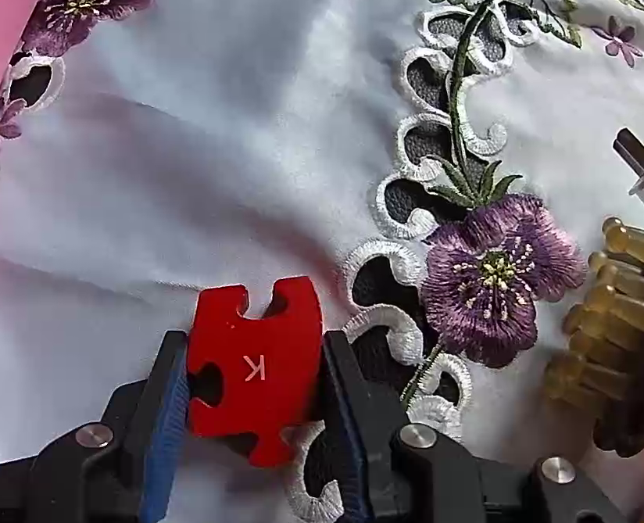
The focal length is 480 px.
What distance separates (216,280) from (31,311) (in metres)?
0.055

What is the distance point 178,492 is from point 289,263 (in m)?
0.069

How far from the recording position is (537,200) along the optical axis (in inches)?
5.83

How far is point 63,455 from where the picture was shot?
0.222 feet

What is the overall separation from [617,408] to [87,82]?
189 mm

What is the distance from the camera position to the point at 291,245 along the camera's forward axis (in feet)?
0.441

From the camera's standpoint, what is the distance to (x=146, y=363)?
120 mm

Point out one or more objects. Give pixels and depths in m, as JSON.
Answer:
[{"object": "white flowered cloth", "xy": [265, 59], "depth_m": 0.156}]

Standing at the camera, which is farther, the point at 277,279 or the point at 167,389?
the point at 277,279

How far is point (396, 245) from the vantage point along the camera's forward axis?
0.138m

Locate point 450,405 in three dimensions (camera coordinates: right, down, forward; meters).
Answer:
(0.036, 0.039, 0.124)

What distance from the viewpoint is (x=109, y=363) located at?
11.8 centimetres

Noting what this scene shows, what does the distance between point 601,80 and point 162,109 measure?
178 millimetres

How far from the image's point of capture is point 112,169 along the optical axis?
0.446 feet

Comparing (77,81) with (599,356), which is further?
(77,81)

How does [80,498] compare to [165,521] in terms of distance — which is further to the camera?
[165,521]

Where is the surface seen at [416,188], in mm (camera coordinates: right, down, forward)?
(30, -22, 145)

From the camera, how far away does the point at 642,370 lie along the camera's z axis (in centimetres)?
9.0
